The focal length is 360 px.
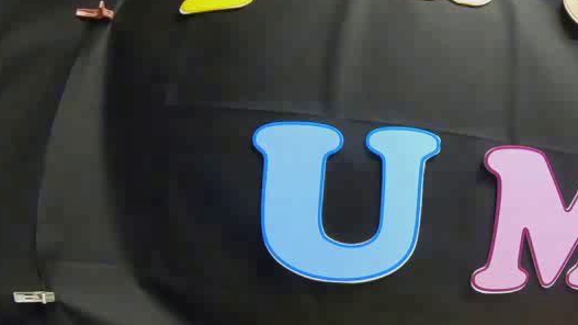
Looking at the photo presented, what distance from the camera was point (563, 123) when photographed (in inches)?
19.42

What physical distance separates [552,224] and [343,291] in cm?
40.5

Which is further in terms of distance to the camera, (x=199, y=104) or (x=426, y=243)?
(x=199, y=104)

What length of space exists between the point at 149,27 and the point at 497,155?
0.795 meters

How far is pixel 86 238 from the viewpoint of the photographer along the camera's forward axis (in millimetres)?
656

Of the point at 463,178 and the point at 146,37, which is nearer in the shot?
the point at 463,178

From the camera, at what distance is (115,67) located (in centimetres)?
73.4

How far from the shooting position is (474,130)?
53.9 cm

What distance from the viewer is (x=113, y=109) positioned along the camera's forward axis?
0.724m

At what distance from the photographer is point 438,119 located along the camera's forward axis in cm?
55.6

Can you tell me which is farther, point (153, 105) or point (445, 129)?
point (153, 105)

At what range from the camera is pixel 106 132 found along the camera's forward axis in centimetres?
72.4

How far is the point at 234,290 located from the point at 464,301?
43.8 centimetres

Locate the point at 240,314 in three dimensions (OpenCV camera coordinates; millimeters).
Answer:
(-112, 338, 644)

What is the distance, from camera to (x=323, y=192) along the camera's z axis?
1.939ft

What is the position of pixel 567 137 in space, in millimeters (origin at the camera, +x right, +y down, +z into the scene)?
(494, -69, 488)

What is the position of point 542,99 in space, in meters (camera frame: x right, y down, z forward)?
(0.446, -0.149, 0.508)

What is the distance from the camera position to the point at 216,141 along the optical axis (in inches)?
25.54

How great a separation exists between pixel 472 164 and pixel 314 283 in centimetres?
37.1

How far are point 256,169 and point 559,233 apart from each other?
56.5 centimetres

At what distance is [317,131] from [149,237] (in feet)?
1.389
